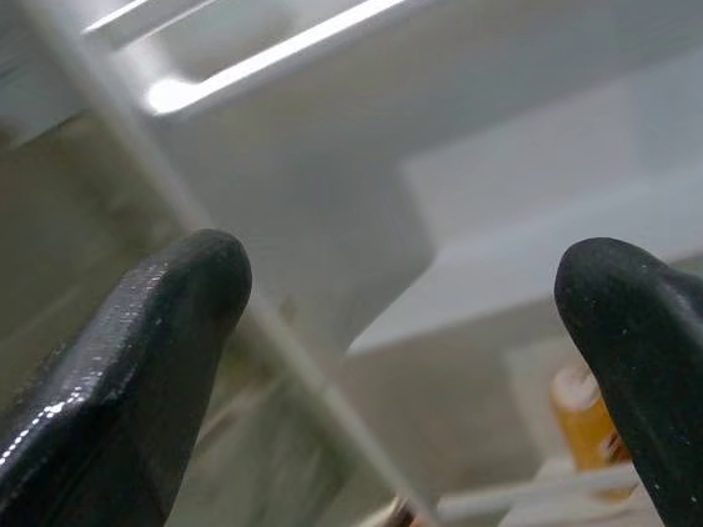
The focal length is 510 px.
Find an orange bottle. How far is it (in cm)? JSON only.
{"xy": [585, 412], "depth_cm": 43.2}
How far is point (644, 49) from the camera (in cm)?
29.9
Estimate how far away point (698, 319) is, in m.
0.066
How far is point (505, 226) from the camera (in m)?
0.371
